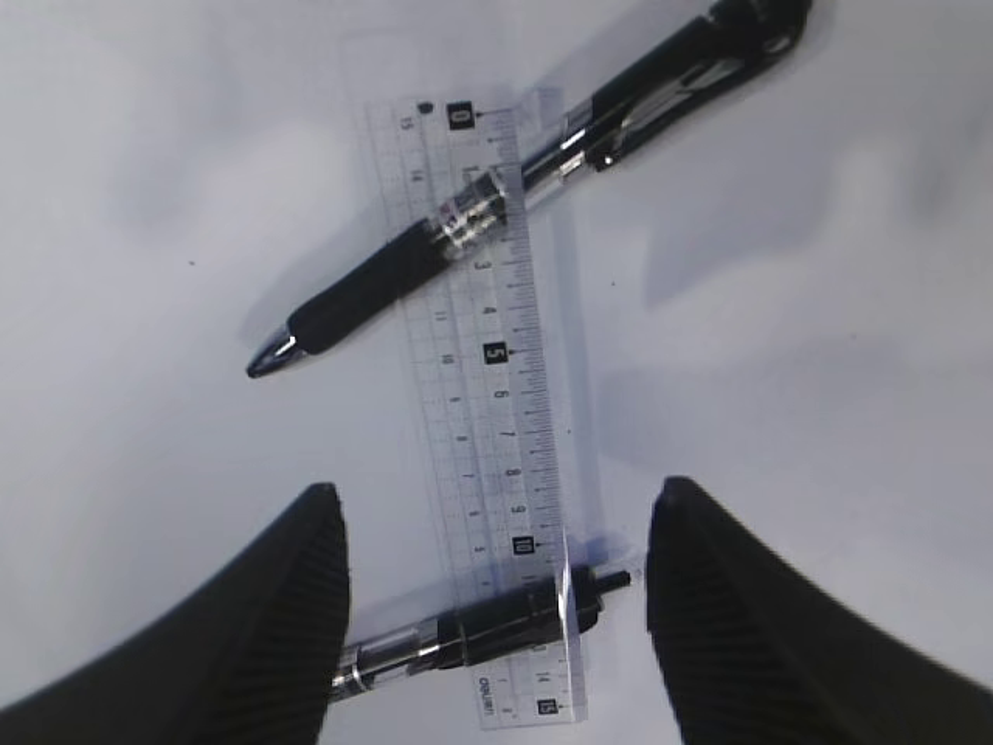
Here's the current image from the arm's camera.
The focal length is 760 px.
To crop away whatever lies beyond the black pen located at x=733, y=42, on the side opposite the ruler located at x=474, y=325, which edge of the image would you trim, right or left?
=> right
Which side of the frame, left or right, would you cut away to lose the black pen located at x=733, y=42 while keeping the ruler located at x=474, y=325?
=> right
